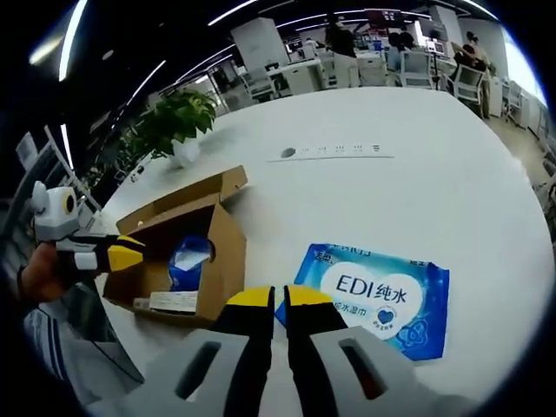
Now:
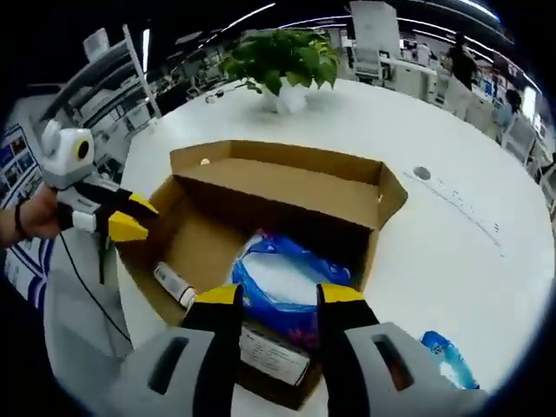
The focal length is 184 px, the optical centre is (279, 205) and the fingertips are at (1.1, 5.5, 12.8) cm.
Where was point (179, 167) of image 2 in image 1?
[125, 232]
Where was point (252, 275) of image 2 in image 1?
[176, 265]
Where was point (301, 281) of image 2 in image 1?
[197, 254]
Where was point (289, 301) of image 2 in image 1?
[193, 266]
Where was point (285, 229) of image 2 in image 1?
[188, 234]
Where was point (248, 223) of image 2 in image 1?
[172, 245]
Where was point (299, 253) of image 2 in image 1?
[192, 240]
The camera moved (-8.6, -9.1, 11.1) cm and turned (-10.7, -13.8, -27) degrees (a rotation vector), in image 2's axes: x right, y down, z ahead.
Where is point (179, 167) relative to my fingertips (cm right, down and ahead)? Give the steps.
Match in image 1: (125, 232)
Lens distortion: too large to triangulate
Depth by eye ≈ 26.5 cm
Right of the camera ≈ -16.4 cm
Down from the camera ≈ -6.2 cm
From the fingertips = (right, down, depth) − fingertips = (-16.4, -6.2, 26.5) − (1.1, 5.5, 12.8) = (-17.5, -11.7, 13.7) cm
Between the fingers? no
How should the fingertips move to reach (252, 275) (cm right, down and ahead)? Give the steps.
Match in image 1: (176, 265)
Lens distortion: large, but it mostly cancels out here
With the camera's turn undone = (176, 265) rotated by (10.7, 13.8, 27) degrees = (222, 189)
Disparity in y = 189 − 275 = -86 px
Pixels from centre = 189 − 205 = -16 px
Depth = (focal length × move down − pixels from centre × move ahead) ÷ disparity = (184 × (-9.1) − (-16) × 11.1) ÷ (-86) = (-1674.4 − (-177.6)) ÷ (-86) = -1496.8 ÷ (-86) = 17.4 cm
Right of the camera ≈ -2.7 cm
Down from the camera ≈ 7.1 cm
From the fingertips = (right, down, depth) − fingertips = (-2.7, 7.1, 17.4) − (1.1, 5.5, 12.8) = (-3.8, 1.6, 4.6) cm
Between the fingers? no
